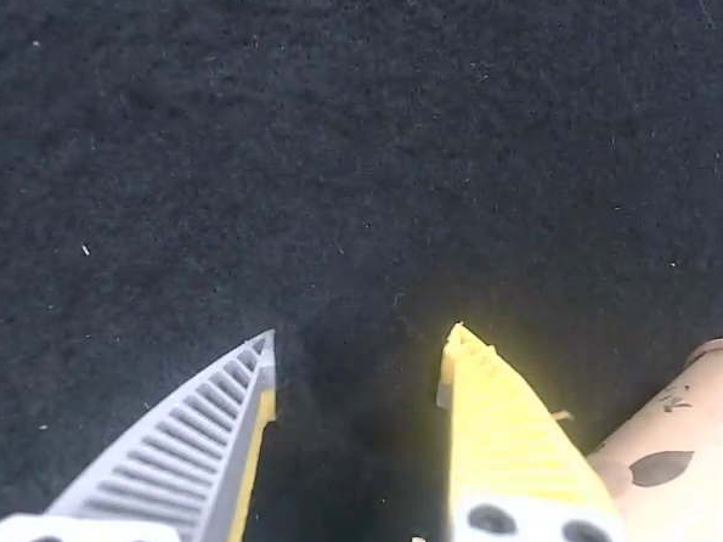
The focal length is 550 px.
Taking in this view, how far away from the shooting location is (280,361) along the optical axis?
147mm

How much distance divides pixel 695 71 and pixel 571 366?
12.1 cm

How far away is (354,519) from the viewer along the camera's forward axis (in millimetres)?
149

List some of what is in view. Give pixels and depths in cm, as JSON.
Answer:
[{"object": "printed paper cup", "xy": [682, 435], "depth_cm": 13.6}]

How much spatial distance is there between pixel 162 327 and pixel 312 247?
4.5cm

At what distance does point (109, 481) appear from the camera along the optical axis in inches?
3.25

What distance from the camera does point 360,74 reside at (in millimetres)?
163

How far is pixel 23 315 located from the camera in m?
0.13

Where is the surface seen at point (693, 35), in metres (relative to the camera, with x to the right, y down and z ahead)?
(0.122, -0.087, 0.208)

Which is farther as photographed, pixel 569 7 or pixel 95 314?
pixel 569 7

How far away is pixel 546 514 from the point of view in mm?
79

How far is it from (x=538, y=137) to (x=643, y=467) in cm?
10.2

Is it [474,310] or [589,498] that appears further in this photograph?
[474,310]

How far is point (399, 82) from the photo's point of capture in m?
0.17

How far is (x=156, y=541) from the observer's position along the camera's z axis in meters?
0.07

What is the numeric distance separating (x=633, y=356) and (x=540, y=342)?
3.5 cm

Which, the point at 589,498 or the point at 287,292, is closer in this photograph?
the point at 589,498

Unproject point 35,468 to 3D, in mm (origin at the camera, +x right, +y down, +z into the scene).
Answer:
(-76, 46, 127)
